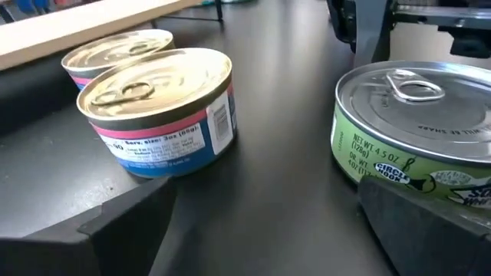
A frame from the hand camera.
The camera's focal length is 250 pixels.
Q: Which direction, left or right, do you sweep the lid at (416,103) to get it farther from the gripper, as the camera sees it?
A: right
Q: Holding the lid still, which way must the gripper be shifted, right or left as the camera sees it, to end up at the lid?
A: right
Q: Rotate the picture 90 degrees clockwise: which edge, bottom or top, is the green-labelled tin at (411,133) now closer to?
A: bottom
